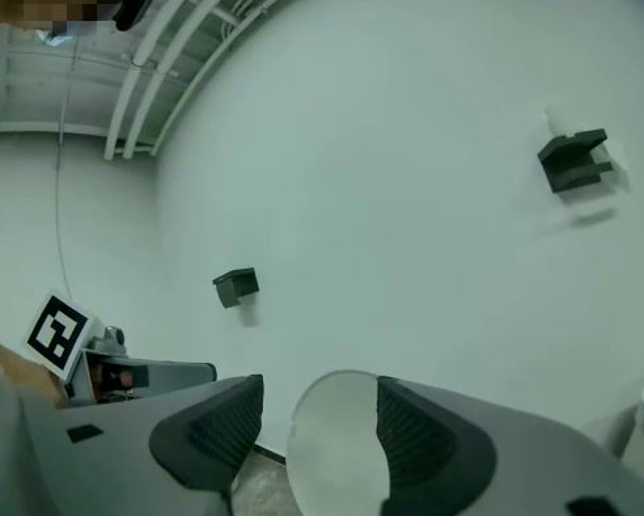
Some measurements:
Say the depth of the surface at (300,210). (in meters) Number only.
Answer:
0.653
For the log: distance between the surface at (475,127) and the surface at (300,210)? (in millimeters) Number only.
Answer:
556
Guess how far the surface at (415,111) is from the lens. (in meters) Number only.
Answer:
0.450
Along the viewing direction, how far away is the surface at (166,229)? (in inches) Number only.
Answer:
52.7
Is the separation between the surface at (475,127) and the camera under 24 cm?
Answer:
No.
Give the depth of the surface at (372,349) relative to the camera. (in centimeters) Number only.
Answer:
53.4
